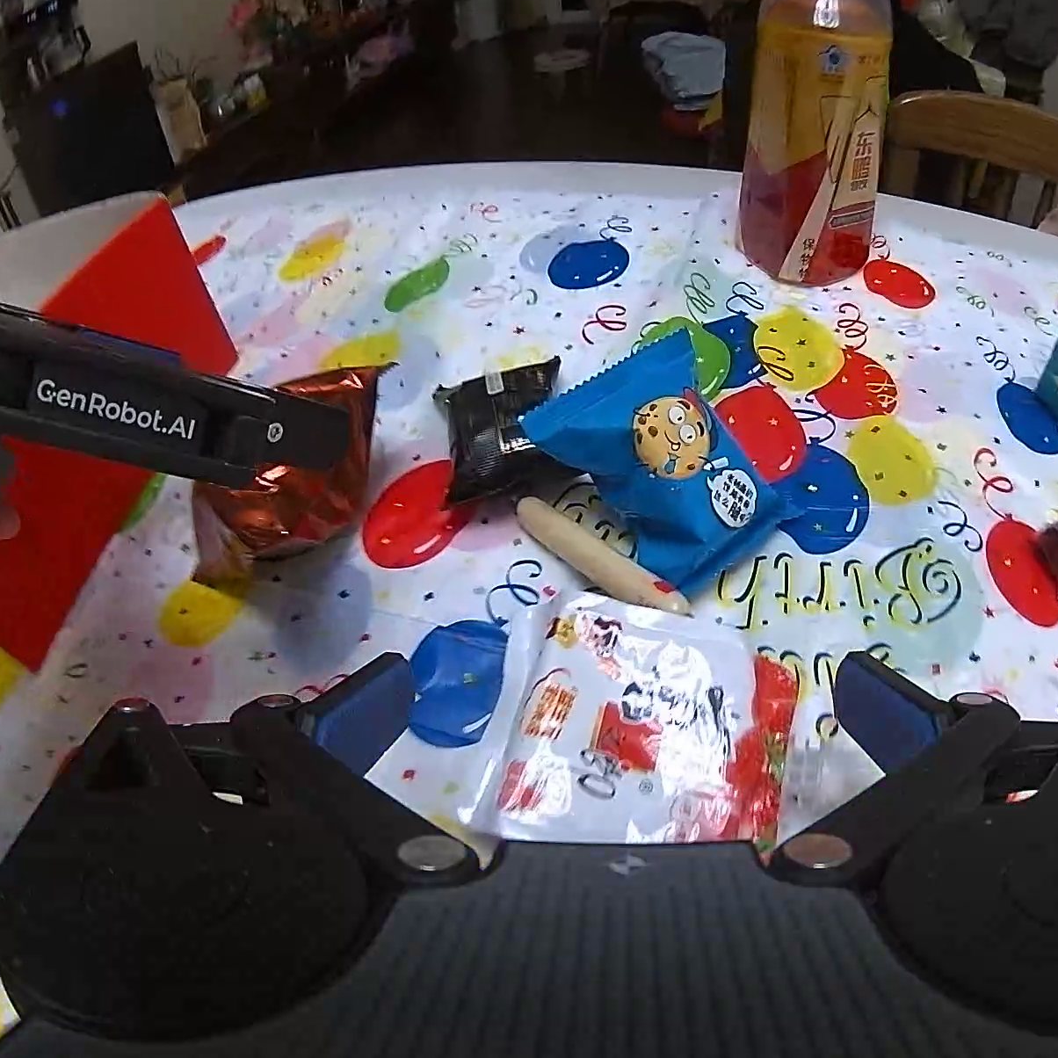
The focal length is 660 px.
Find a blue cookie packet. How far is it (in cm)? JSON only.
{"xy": [655, 449], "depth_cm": 19.6}
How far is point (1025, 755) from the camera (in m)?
0.075
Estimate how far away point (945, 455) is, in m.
0.250
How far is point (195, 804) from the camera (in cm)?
5.4
